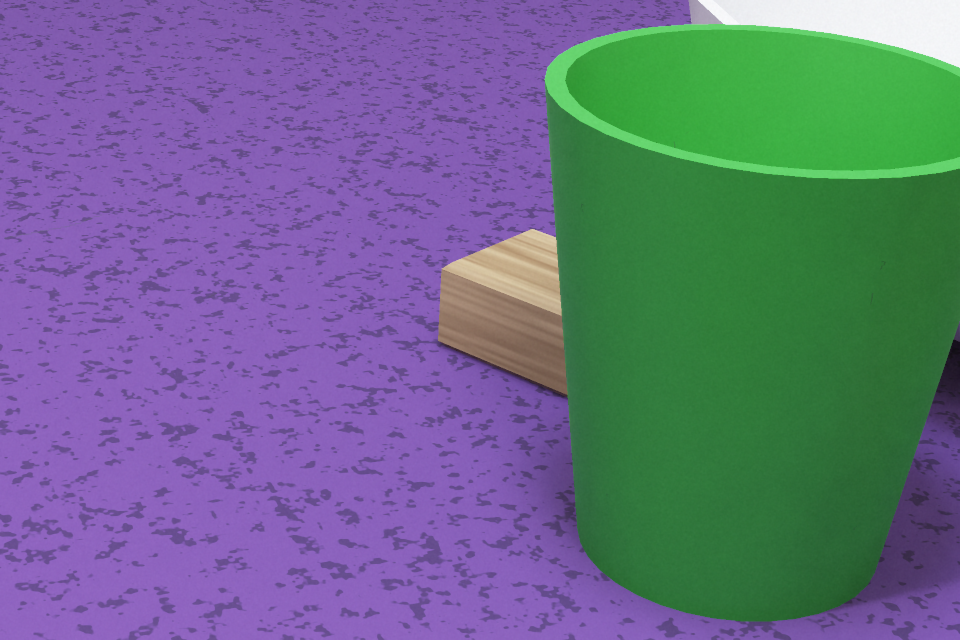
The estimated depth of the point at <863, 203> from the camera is 10.1 in.
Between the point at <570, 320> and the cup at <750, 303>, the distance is 1.4 in.
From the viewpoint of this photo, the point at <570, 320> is 11.4 in away.
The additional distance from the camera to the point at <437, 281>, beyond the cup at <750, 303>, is 5.4 in.
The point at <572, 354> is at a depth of 11.5 in.
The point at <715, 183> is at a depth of 10.1 in.
